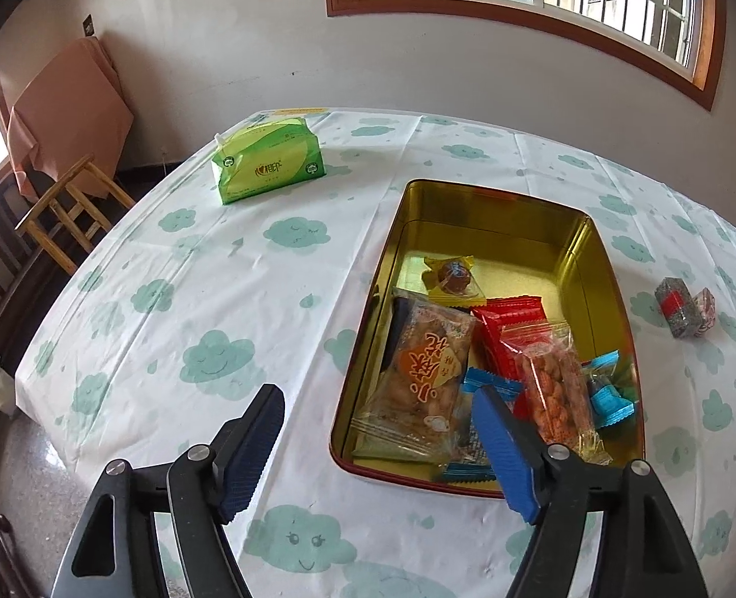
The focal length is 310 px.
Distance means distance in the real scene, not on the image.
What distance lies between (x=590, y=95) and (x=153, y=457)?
139.3cm

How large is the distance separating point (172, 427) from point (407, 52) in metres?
1.249

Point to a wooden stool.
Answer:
(70, 216)

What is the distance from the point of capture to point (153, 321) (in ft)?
0.809

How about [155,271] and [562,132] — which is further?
[562,132]

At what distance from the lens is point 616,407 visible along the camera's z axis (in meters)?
0.140

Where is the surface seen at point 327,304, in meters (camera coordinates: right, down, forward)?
(-0.032, 0.004, 0.245)

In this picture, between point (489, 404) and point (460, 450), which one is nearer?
point (489, 404)

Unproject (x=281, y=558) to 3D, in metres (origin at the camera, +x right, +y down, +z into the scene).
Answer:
(-0.053, 0.152, 0.132)

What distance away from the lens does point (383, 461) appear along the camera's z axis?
162mm

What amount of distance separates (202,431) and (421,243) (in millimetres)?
240

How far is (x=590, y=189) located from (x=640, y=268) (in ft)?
0.514

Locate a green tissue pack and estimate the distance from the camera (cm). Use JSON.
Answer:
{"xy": [269, 165], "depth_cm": 33.0}

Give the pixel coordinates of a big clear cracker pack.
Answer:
(421, 374)

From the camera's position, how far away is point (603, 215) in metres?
0.308

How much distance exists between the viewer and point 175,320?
24.5 cm

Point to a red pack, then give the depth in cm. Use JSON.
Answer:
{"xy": [508, 328], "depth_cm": 18.0}

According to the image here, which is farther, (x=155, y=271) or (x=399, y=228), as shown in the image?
(x=155, y=271)

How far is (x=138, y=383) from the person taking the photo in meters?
0.207

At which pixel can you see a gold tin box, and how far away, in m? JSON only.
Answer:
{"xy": [503, 226], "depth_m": 0.272}

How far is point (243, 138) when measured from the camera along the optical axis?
32.7 cm

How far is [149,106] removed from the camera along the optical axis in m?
1.319
